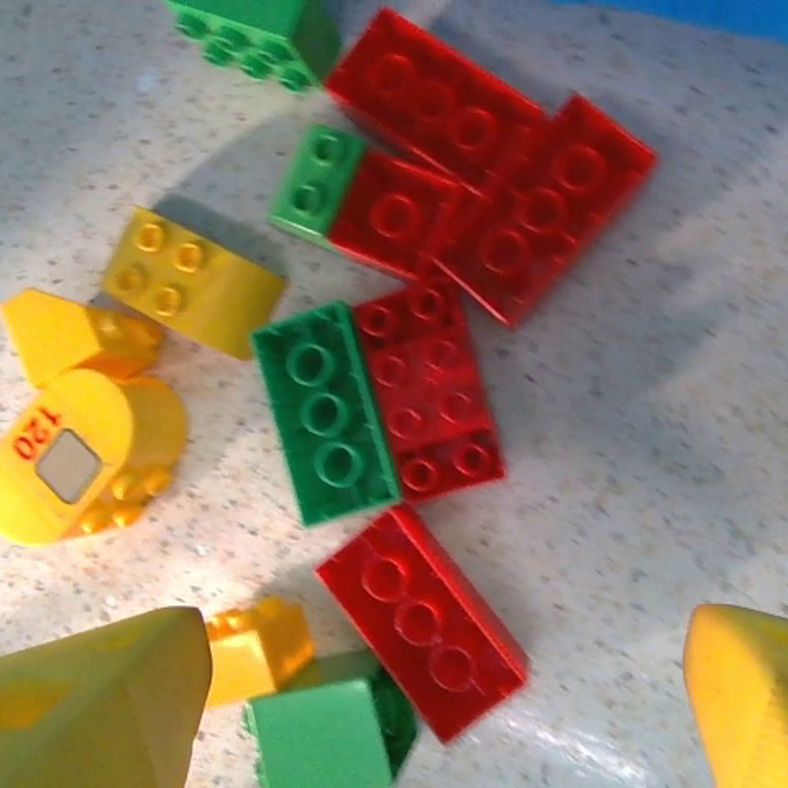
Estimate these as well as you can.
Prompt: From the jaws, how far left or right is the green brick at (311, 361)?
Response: Left: 41 millimeters

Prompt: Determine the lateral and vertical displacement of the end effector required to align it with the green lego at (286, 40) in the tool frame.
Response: Left: 48 millimeters, up: 85 millimeters

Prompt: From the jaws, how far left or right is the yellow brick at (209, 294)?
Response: Left: 76 millimeters

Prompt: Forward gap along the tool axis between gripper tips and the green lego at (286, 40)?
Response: About 155 millimeters

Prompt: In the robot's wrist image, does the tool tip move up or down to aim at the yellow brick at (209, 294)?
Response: Up

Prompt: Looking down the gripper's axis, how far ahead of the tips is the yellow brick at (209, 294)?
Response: About 134 millimeters

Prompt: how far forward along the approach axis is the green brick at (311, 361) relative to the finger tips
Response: About 117 millimeters

